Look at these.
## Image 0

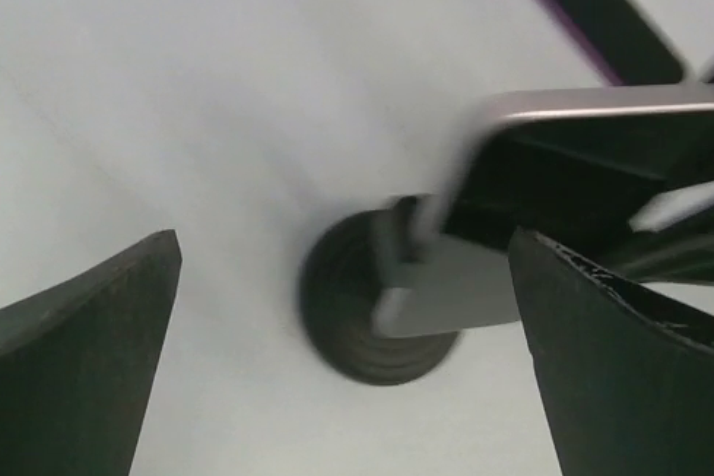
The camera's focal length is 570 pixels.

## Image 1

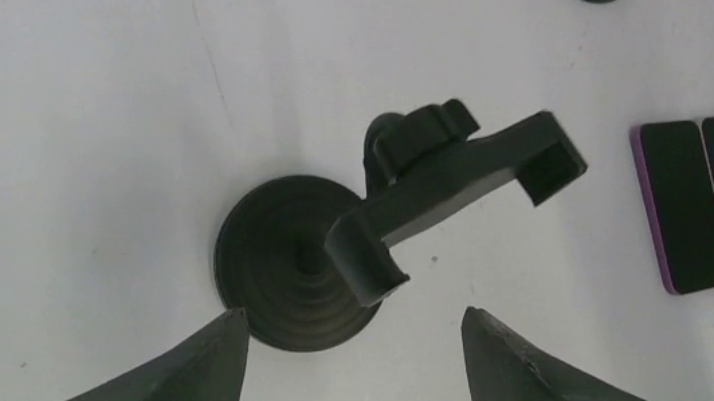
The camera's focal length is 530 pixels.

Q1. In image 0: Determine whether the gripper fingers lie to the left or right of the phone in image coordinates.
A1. Left.

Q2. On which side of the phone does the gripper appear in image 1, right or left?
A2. Left.

